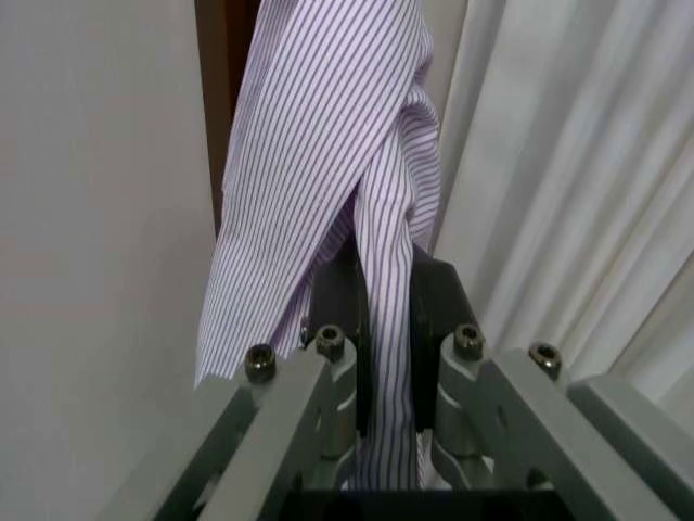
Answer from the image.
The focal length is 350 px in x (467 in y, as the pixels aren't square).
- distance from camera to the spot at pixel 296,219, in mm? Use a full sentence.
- Along the camera's viewing axis, the spot at pixel 296,219 is 131 millimeters out.
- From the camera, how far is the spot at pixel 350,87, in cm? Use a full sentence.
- The spot at pixel 350,87 sits 12.0 centimeters from the camera.
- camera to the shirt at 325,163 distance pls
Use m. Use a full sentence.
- Looking through the camera, the shirt at 325,163 is about 0.125 meters away.
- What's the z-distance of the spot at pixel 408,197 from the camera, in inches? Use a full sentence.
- In camera coordinates, the spot at pixel 408,197 has a depth of 4.7 inches.
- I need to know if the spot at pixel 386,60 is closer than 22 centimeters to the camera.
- yes
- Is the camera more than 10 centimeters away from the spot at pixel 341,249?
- yes
